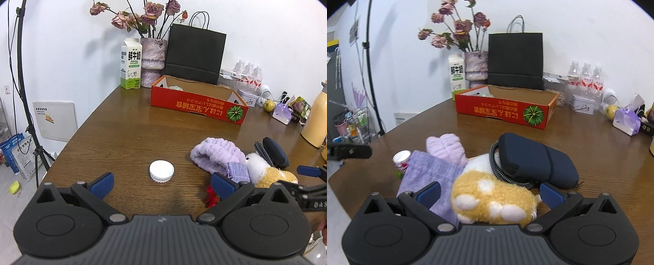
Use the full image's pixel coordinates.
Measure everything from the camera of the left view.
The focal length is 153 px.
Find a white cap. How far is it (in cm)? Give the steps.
Location: (161, 170)
Edge pixels: (149, 171), (174, 171)
Size in the image = 174 - 149 = 25 px
Physical size: about 4.1 cm
Distance = focal length * physical size / size in the image = 153 * 4.1 / 25 = 25.1 cm
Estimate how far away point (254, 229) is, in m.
0.045
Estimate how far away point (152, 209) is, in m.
0.199
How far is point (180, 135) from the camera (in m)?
0.375
